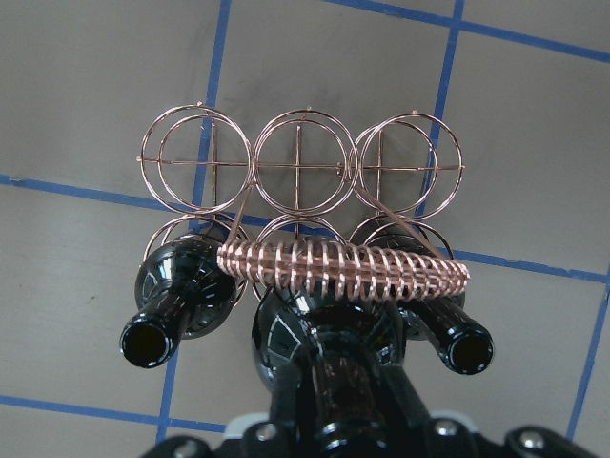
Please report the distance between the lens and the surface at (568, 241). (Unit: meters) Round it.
0.50 meters.
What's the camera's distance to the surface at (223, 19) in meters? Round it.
0.44 meters.
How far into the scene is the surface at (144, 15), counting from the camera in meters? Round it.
0.44 meters.
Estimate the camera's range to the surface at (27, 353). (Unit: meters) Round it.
0.47 meters.
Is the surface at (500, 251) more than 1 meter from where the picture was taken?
No.
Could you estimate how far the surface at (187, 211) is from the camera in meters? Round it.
0.47 meters.
